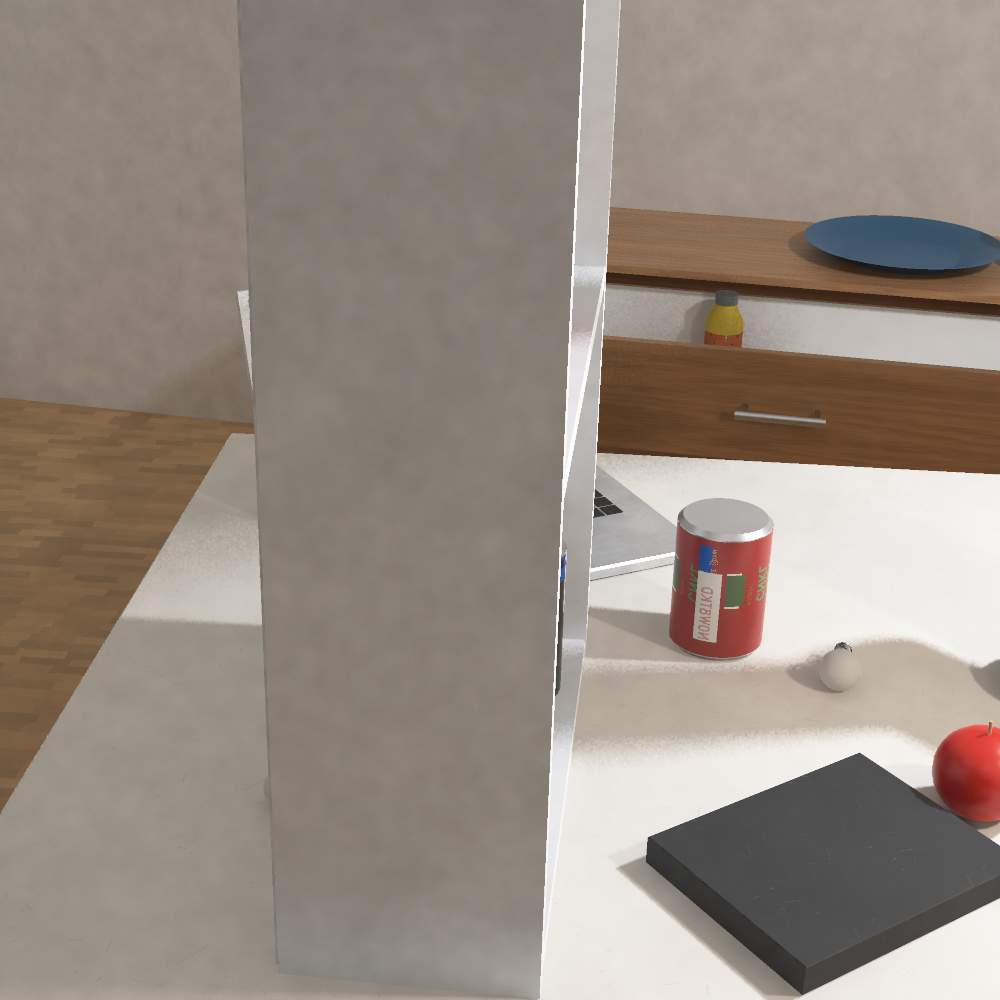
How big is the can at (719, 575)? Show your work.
Actual span ~ 12.7 cm
Edge pixels: (711, 659), (727, 498)
Span in the image = sqrt((727 - 711)**2 + (659 - 498)**2) = 162 px
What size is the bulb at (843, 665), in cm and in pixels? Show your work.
Actual span ~ 3.2 cm
Edge pixels: (824, 683), (855, 655)
Span in the image = sqrt((855 - 824)**2 + (683 - 655)**2) = 42 px
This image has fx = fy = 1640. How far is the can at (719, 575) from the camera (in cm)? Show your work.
Depth = focal length * actual span / span in the image = 1640 * 12.7 / 162 = 128.6 cm
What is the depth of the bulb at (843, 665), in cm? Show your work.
Depth = focal length * actual span / span in the image = 1640 * 3.2 / 42 = 125.0 cm
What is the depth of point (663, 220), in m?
2.372
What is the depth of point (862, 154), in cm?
314.5
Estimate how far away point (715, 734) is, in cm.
119.0
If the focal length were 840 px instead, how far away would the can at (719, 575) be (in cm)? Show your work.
Depth = focal length * actual span / span in the image = 840 * 12.7 / 162 = 65.9 cm
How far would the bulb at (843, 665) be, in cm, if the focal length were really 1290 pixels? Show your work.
Depth = focal length * actual span / span in the image = 1290 * 3.2 / 42 = 98.3 cm
